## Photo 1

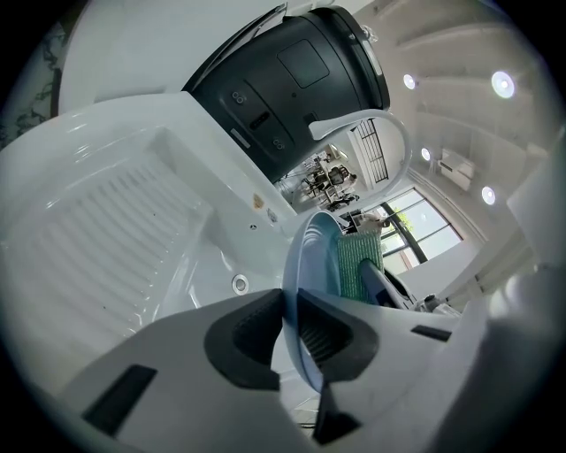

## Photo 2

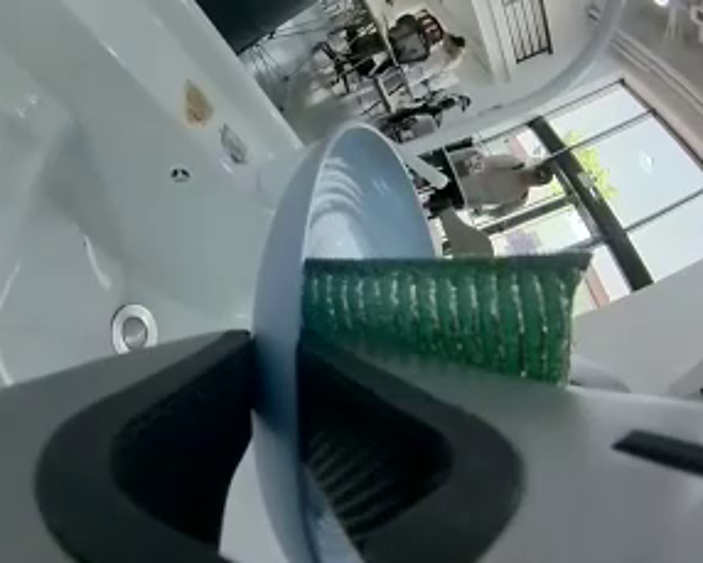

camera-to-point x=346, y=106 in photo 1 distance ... 391 millimetres
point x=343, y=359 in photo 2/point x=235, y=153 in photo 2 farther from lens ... Point x=235, y=153 in photo 2
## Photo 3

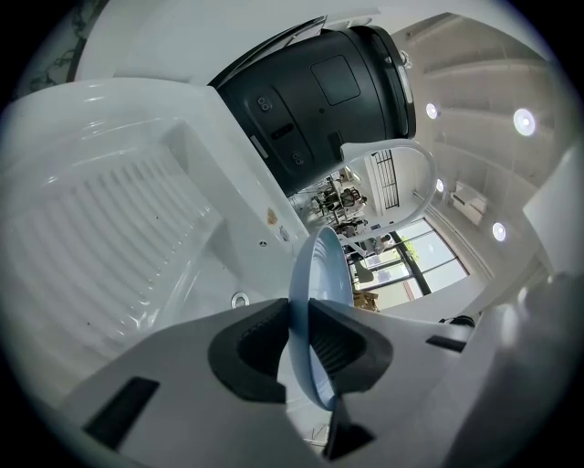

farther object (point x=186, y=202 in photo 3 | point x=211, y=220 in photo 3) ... Point x=211, y=220 in photo 3
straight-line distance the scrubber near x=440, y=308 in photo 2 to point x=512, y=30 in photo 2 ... 7475 millimetres
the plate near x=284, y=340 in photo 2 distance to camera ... 108 millimetres
